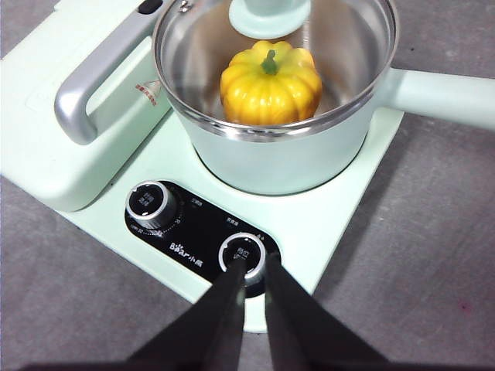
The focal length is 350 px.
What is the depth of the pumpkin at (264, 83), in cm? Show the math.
Actual span ~ 7.7 cm
Edge pixels: (220, 83), (321, 83)
Span in pixels = 321 - 220 = 101 px
Distance from the camera = focal length * actual span / span in pixels = 350 * 7.7 / 101 = 26.7 cm
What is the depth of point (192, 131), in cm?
23.3
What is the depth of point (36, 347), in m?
0.297
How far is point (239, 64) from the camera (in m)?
0.270
